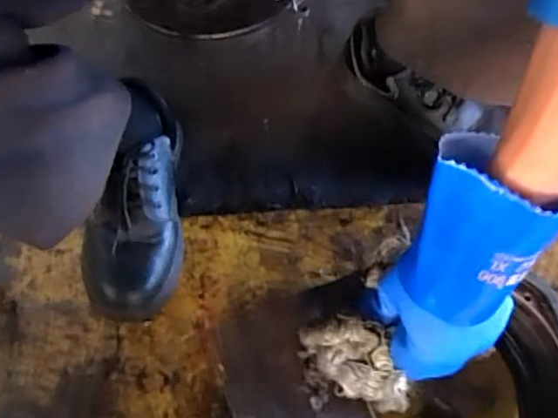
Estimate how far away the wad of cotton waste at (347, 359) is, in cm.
44.1
